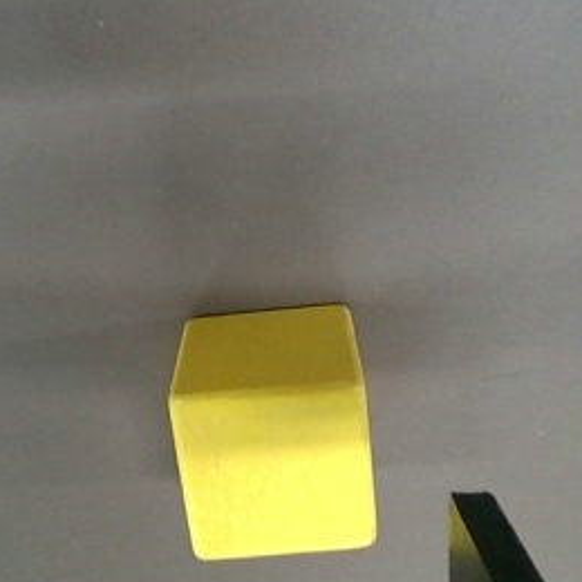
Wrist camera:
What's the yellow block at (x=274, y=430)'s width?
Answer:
The real-world width of the yellow block at (x=274, y=430) is close to 5.0 cm.
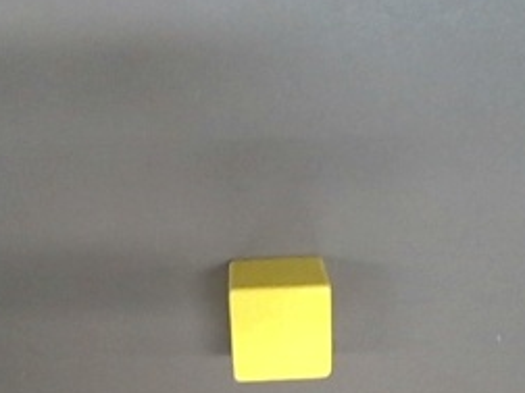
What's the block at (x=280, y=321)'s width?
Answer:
The real-world width of the block at (x=280, y=321) is close to 5.1 cm.
